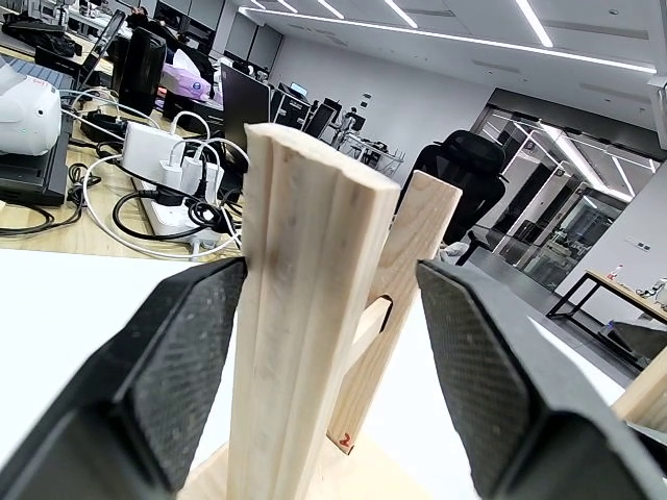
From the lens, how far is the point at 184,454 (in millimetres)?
65

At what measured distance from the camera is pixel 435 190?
0.589 ft

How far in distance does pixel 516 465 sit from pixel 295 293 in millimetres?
65

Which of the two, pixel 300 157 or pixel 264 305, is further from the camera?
pixel 264 305

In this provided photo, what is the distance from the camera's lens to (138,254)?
38.8 centimetres

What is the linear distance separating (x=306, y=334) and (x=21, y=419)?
0.219 meters

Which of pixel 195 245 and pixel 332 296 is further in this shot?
pixel 195 245

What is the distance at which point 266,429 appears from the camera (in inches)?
4.80

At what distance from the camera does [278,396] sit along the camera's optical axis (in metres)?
0.113

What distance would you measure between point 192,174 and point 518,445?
1.698 ft

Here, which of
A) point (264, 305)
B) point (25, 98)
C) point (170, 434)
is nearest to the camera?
point (170, 434)

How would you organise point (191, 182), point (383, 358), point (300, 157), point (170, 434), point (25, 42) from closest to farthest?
point (170, 434)
point (300, 157)
point (383, 358)
point (191, 182)
point (25, 42)

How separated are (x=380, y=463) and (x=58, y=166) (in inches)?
20.88

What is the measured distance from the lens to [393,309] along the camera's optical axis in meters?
0.206

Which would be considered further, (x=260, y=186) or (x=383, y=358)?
(x=383, y=358)

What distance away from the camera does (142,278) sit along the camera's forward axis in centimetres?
34.5

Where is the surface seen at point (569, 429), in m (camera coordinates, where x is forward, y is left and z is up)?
(0.046, -0.035, -0.025)

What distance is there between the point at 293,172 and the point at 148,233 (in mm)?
415

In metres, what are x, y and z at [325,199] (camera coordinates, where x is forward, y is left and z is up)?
(0.083, 0.001, 0.015)

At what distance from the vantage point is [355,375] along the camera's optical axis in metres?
0.221

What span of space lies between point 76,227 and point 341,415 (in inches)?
14.83

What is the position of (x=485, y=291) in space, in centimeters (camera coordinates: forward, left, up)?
(6.9, -3.4, -0.7)

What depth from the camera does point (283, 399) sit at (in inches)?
4.44
